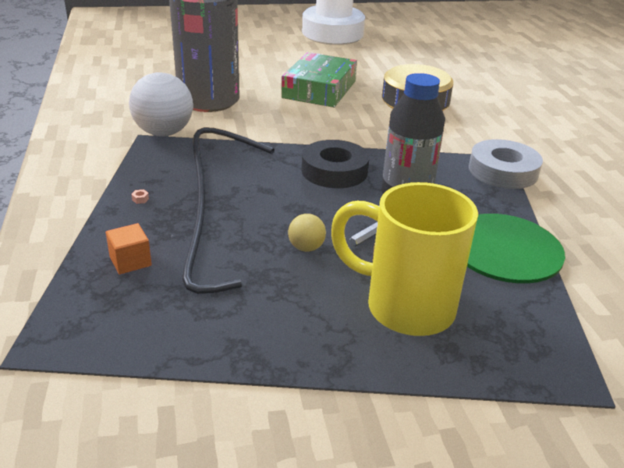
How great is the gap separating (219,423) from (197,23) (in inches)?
18.30

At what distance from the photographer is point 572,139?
0.760 m

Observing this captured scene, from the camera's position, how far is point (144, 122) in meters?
0.685

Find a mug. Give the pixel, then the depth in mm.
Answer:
(413, 257), 440 mm

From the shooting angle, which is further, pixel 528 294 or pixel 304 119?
pixel 304 119

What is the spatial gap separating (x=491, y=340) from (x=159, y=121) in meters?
0.401

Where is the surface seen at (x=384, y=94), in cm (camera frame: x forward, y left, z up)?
(81.2, -8.8, 17.1)

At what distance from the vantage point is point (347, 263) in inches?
19.88

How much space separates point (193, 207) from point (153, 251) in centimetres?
7.2

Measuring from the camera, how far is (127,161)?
0.670 meters

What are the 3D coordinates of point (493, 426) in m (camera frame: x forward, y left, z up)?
(0.416, -0.114, -0.121)

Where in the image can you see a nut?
[140, 196]

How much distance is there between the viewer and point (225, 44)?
73.9cm

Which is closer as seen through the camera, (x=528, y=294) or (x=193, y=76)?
(x=528, y=294)

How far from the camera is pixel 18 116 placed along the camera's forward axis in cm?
240.6

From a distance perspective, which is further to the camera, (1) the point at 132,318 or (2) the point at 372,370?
(1) the point at 132,318

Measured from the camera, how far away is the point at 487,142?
69.6cm

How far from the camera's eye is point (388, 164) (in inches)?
24.29

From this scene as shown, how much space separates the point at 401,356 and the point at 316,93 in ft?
1.413
